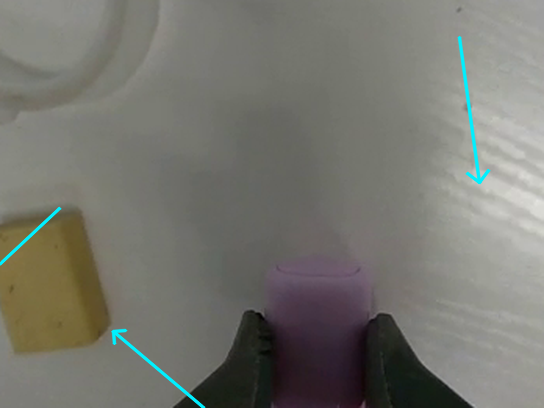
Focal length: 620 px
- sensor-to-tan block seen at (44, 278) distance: 0.152 metres
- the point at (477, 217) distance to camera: 0.144 metres
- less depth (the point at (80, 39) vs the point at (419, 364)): the point at (419, 364)
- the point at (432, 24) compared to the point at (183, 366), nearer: the point at (432, 24)
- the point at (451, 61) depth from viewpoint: 0.137 metres
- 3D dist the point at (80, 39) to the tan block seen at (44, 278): 0.057 metres
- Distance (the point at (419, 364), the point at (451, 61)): 0.070 metres
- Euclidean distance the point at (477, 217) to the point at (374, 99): 0.038 metres
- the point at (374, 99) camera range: 0.142 metres
